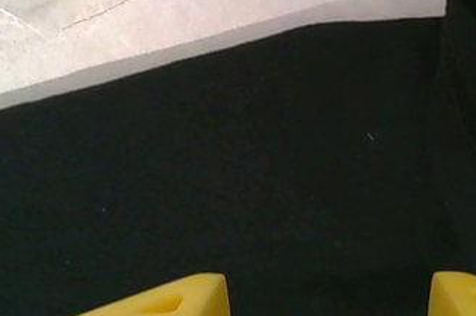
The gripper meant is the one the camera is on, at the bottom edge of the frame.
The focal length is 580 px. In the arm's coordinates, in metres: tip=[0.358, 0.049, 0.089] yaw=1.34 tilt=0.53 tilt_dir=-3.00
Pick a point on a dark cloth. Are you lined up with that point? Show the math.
Dark cloth: at (327, 164)
Spot straight below the gripper: (377, 219)
Offset right in the image ~ -0.014 m
Offset up in the image ~ 0.015 m
Image right, in the arm's axes = (cos(yaw), sin(yaw)) = (cos(1.34), sin(1.34)) = (0.229, 0.973)
Image up, in the arm's axes = (-sin(yaw), cos(yaw)) = (-0.973, 0.229)
Move = offset right * image right + offset up * image up = -0.014 * (0.229, 0.973) + 0.015 * (-0.973, 0.229) = (-0.018, -0.010) m
New position = tip + move = (0.358, 0.049) + (-0.018, -0.010) = (0.340, 0.039) m
Distance to move = sqrt((-0.018)**2 + (-0.010)**2) = 0.021 m
Lined up (within 0.02 m)? 0.021 >= 0.02, so no
